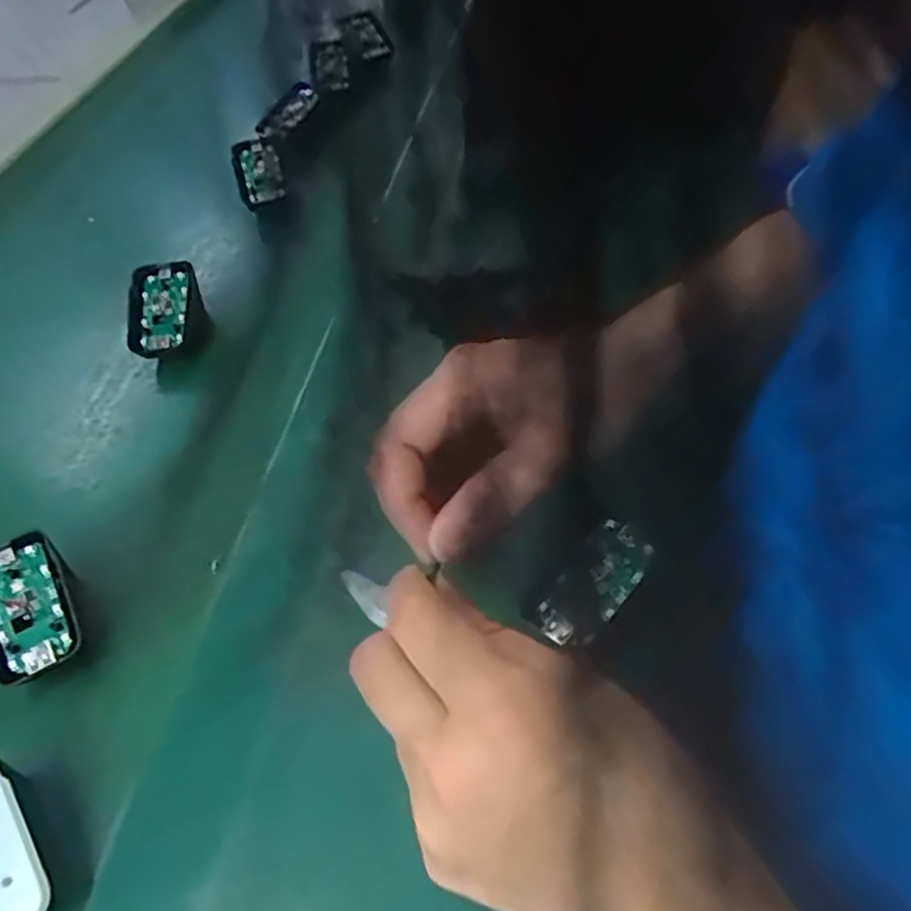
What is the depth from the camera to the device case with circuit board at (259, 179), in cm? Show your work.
Edges: (250, 139), (267, 206)
Real size across the view ≈ 6.0 cm
Apparent size = √((267 − 250)² + (206 − 139)²) = 69 px
Focal length ≈ 650 px
Depth = focal length × real size ÷ apparent size = 650 × 6.0 ÷ 69 = 56.5 cm
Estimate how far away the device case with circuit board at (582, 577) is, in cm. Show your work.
Edges: (639, 531), (540, 636)
Real size across the view ≈ 6.7 cm
Apparent size = √((639 − 540)² + (636 − 531)²) = 144 px
Depth = focal length × real size ÷ apparent size = 650 × 6.7 ÷ 144 = 30.2 cm
